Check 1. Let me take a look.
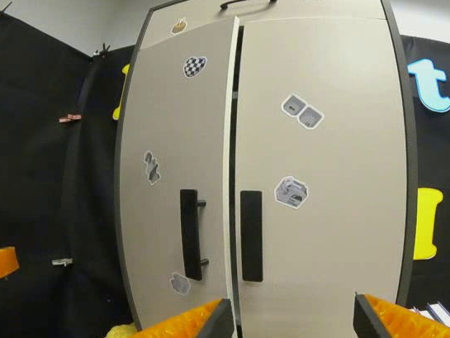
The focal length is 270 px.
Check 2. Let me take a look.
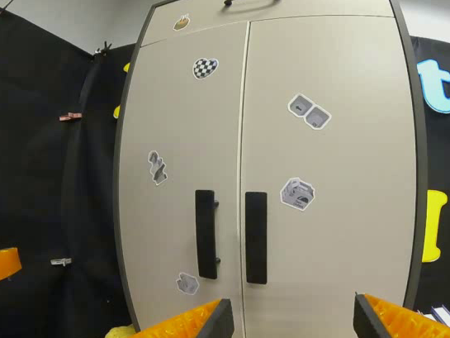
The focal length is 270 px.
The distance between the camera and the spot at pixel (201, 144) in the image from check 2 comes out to 434 mm.
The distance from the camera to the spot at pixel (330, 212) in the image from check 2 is 337 mm.
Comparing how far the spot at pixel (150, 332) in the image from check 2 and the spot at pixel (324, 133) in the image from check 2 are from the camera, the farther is the spot at pixel (324, 133) in the image from check 2.
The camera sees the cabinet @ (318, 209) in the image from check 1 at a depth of 357 mm.
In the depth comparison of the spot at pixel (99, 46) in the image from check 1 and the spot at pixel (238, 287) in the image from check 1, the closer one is the spot at pixel (238, 287) in the image from check 1.
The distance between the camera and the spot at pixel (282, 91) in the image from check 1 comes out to 395 mm.
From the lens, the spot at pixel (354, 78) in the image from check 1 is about 353 mm away.
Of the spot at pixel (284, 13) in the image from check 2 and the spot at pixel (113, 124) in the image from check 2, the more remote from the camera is the spot at pixel (113, 124) in the image from check 2.
